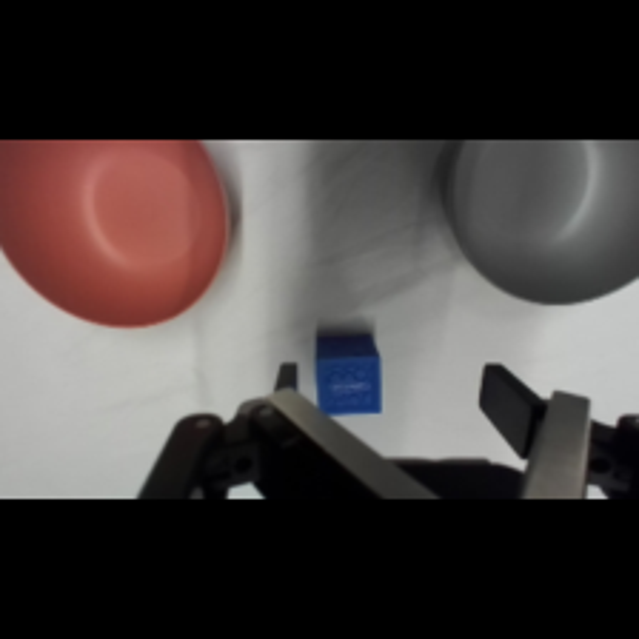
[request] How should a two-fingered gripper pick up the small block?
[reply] Centre the fingers around two opposite flat sides and close them gently.
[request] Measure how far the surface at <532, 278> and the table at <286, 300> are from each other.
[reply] 21.6 cm.
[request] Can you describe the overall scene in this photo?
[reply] A gripper with dark and metallic parts reaches over a pale surface from the bottom of the view. Items rest on the surface in front of it, and a soft shadow falls across the middle. Black bands fill the top and bottom of the picture.
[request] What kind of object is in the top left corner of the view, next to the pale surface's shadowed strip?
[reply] A bowl
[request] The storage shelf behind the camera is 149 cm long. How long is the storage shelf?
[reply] 149 cm
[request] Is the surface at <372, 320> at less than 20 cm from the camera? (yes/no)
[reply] No.
